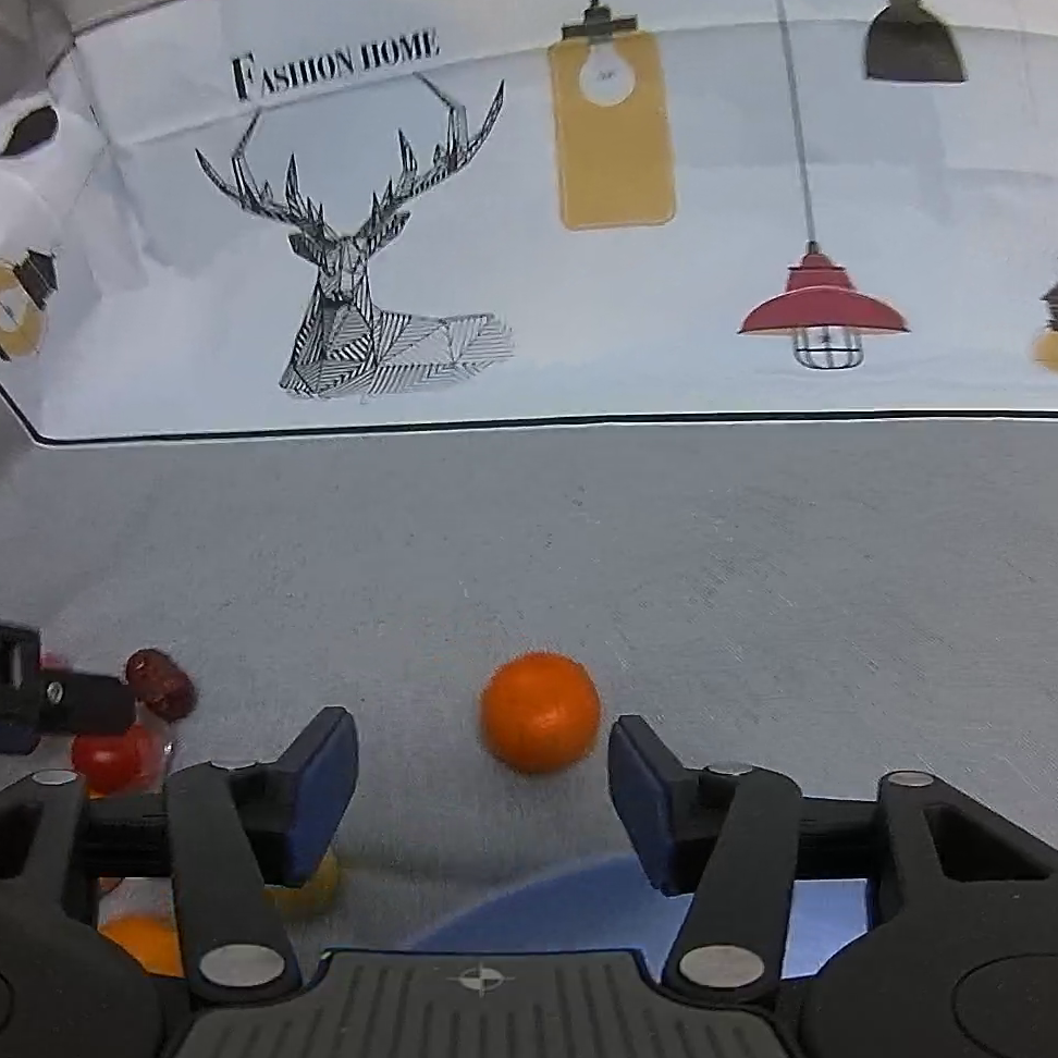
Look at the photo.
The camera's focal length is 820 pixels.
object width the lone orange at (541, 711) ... 1.5 inches
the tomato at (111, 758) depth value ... 9.8 inches
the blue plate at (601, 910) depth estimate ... 7.3 inches
